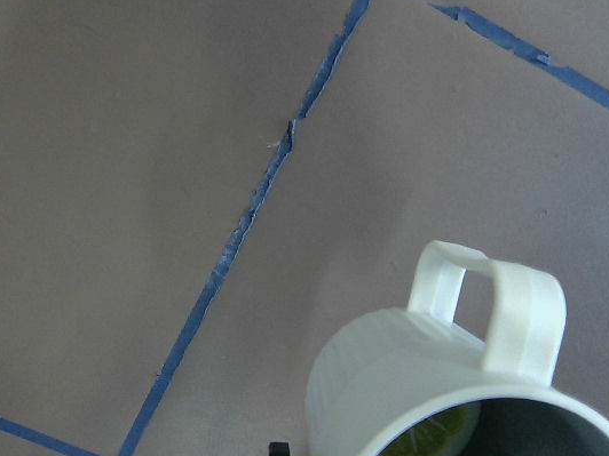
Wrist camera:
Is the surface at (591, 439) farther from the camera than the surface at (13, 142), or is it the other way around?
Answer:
The surface at (13, 142) lies farther out.
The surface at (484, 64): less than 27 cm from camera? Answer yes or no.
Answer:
No.
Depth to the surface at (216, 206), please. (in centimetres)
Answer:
I'd estimate 35.1 cm.
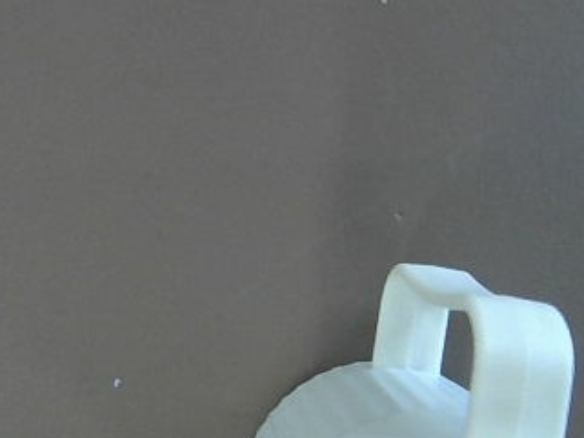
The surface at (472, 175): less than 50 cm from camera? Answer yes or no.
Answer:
Yes.
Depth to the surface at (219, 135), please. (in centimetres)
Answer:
I'd estimate 23.3 cm.
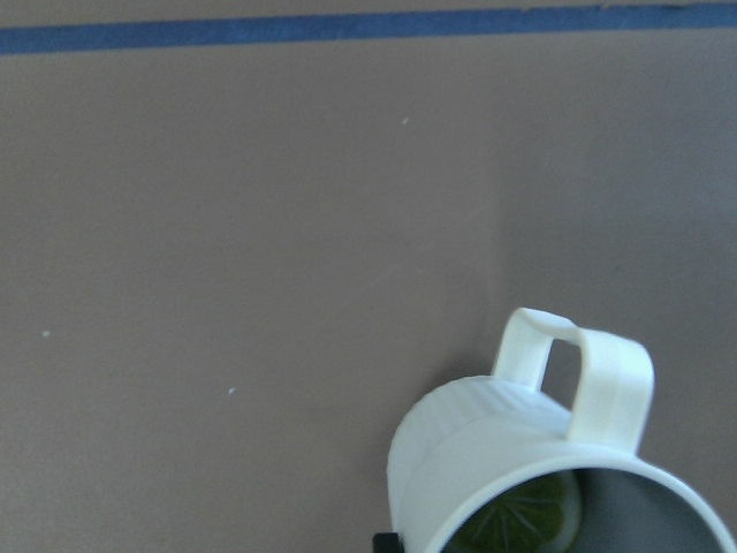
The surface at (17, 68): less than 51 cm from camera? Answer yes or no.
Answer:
Yes.
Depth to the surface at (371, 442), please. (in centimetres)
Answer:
I'd estimate 22.9 cm.
